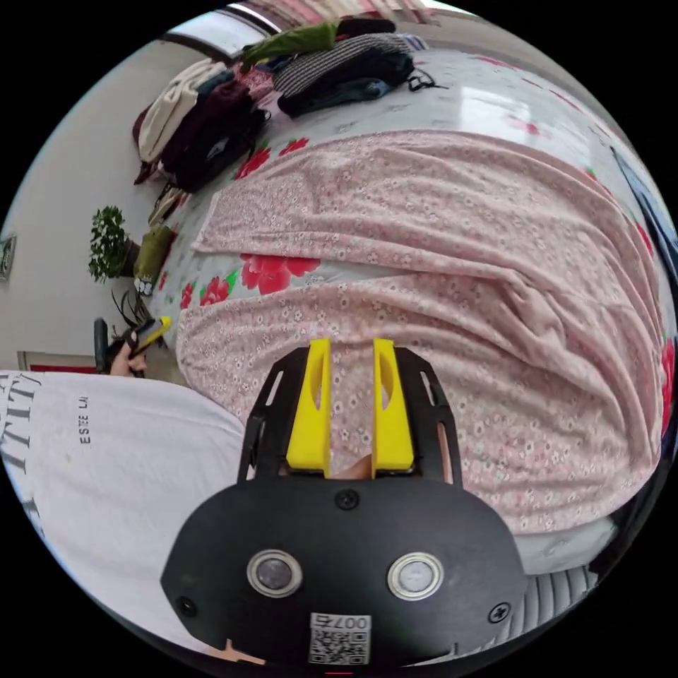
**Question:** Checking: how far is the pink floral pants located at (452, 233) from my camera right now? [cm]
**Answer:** 20.1

